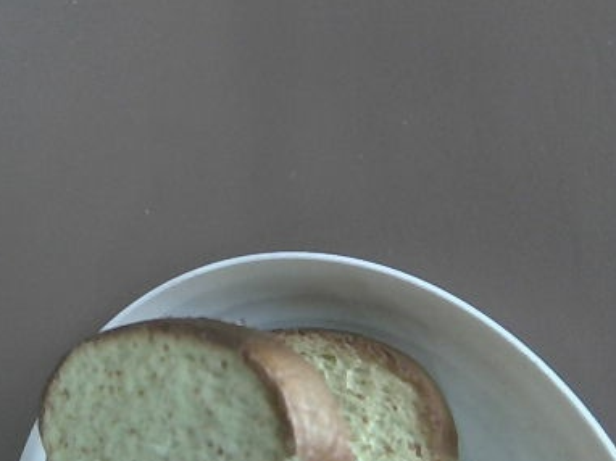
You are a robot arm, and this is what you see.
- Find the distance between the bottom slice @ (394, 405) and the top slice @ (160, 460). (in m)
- 0.067m
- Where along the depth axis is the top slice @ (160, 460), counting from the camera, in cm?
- 17.3cm
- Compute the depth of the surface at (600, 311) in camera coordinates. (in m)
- 0.210m
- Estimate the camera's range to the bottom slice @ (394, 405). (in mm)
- 207mm
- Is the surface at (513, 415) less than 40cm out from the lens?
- Yes
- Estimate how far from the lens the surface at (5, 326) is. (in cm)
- 29.3cm
